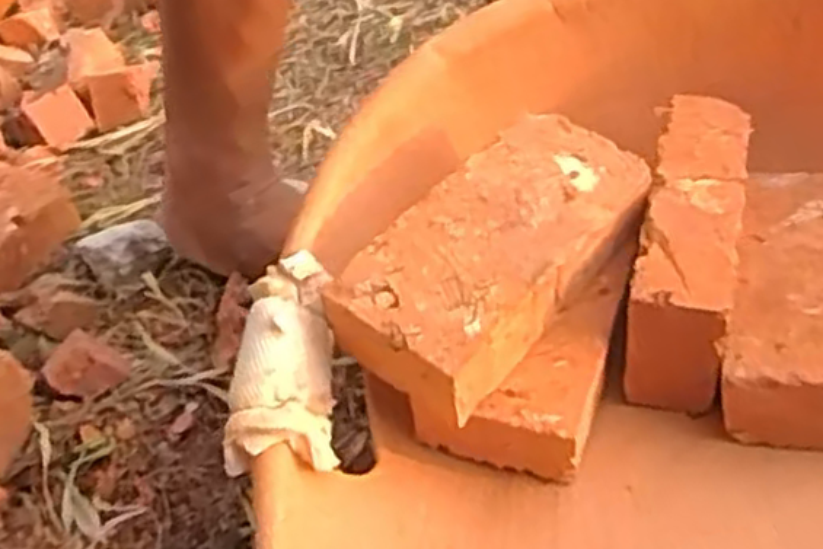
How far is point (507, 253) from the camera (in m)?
0.433
